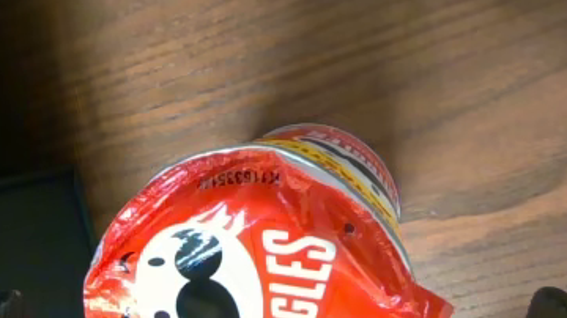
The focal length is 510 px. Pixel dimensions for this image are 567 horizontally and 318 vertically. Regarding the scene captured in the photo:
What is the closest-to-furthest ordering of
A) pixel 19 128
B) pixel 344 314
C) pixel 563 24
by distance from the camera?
pixel 344 314 → pixel 563 24 → pixel 19 128

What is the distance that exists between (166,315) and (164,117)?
0.12 meters

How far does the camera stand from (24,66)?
0.723 ft

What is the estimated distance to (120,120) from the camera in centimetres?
21.4

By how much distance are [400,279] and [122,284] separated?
58 mm

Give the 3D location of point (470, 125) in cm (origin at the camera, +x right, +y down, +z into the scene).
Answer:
(6.8, -1.2, 18.8)

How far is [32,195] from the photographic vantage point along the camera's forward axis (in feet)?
0.63

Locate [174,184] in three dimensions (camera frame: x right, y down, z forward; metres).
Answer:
(-0.023, 0.006, 0.109)

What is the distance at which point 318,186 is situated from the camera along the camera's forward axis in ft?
0.34

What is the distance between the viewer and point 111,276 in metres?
0.11

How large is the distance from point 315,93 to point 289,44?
0.02 meters

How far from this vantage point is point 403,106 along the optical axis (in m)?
0.19

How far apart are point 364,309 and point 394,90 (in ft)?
0.36

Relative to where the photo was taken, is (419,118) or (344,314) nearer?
(344,314)

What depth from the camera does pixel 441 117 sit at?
189 mm

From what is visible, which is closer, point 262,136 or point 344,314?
point 344,314

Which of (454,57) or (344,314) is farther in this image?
(454,57)

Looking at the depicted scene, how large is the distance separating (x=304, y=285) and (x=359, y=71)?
0.370ft

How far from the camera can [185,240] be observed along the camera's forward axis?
0.10 metres

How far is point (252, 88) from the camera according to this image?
0.662 feet

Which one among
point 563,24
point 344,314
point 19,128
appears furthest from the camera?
point 19,128

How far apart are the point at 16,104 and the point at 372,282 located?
0.626ft

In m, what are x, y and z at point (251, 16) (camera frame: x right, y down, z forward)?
(-0.013, -0.056, 0.199)
